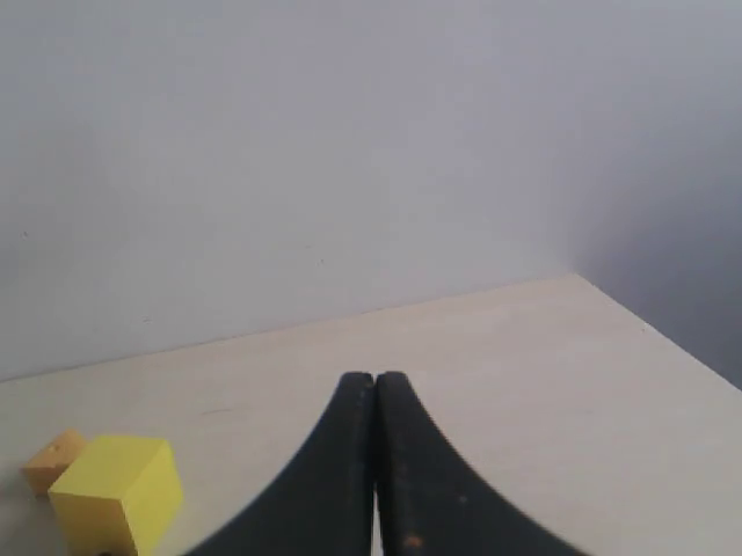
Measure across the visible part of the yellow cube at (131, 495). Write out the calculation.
Real size: about 9.4 cm
Opposite edges: (49, 495), (181, 495)
Apparent size = 181 - 49 = 132 px
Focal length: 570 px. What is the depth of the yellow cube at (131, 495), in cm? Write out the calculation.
Depth = focal length * real size / apparent size = 570 * 9.4 / 132 = 40.6 cm
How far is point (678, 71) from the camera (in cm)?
68.1
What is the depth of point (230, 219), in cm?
63.4
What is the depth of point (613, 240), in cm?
76.2
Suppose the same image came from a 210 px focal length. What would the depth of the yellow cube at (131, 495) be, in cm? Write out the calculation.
Depth = focal length * real size / apparent size = 210 * 9.4 / 132 = 15.0 cm
